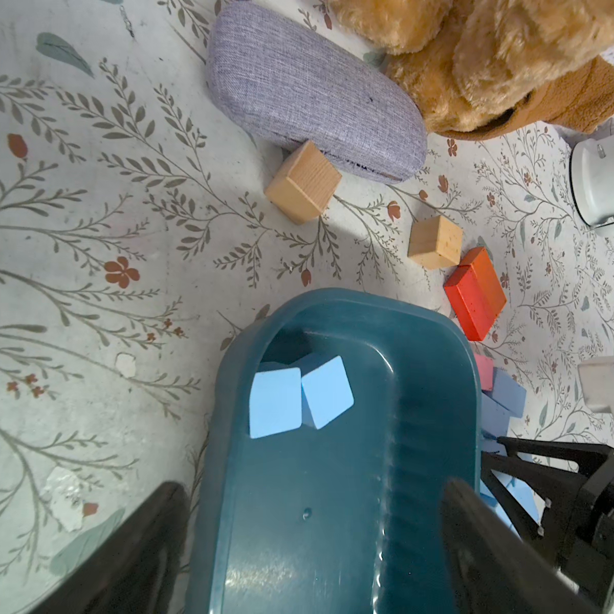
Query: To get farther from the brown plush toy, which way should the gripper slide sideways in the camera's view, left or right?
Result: left
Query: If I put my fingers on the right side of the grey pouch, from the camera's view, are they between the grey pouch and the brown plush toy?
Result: yes
